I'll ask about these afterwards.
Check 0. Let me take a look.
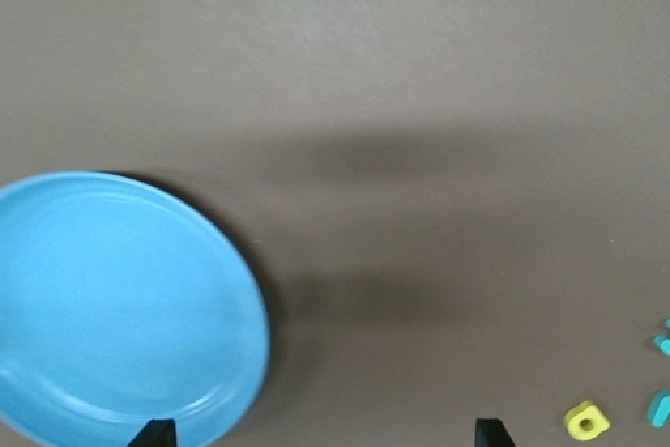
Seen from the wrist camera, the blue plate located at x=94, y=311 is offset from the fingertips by sixteen centimetres to the left.
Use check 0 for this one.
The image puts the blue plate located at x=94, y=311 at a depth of thirty-three centimetres.
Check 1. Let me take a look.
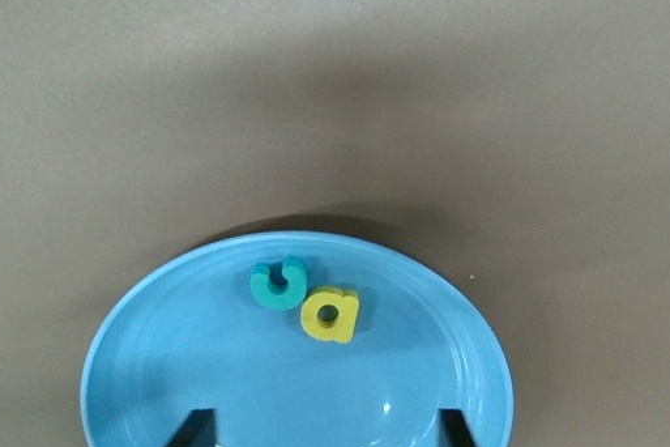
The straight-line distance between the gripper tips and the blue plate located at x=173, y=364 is eleven centimetres.
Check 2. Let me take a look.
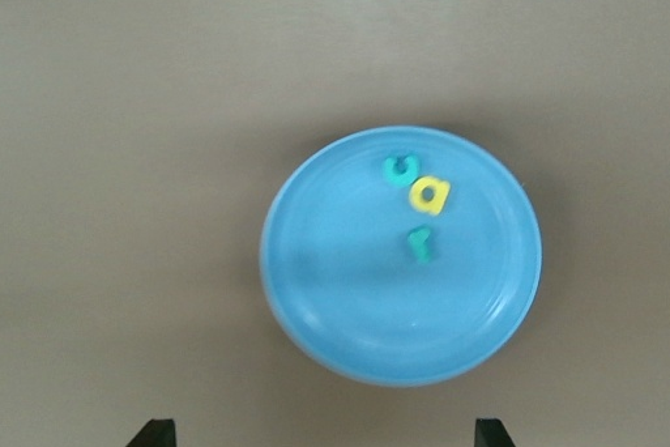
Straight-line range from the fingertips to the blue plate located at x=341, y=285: twenty-two centimetres.
